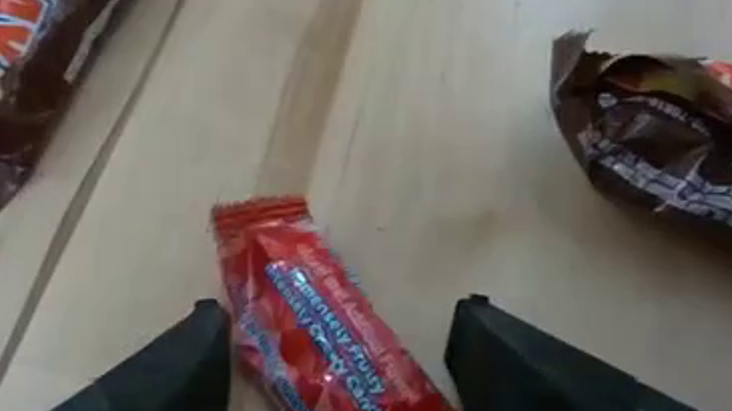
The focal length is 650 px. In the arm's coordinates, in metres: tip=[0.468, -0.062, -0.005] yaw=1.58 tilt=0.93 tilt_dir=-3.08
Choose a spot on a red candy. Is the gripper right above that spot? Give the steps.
Red candy: at (331, 373)
Going straight down, the gripper lands at: (346, 328)
Gap right in the picture: about -0.002 m
Gap up in the picture: about -0.011 m
Picture right, in the arm's axes = (cos(yaw), sin(yaw)) = (cos(1.58), sin(1.58)) = (-0.009, 1.000)
Picture up, in the arm's axes = (-sin(yaw), cos(yaw)) = (-1.000, -0.009)
Move = gap right * picture right + gap up * picture up = -0.002 * (-0.009, 1.000) + (-0.011) * (-1.000, -0.009) = (0.011, -0.002) m
Goal = tip + move = (0.468, -0.062) + (0.011, -0.002) = (0.479, -0.064) m
Distance to move = sqrt(0.011^2 + (-0.002)^2) = 0.011 m
Lined up (within 0.02 m)? 0.011 < 0.02, so yes
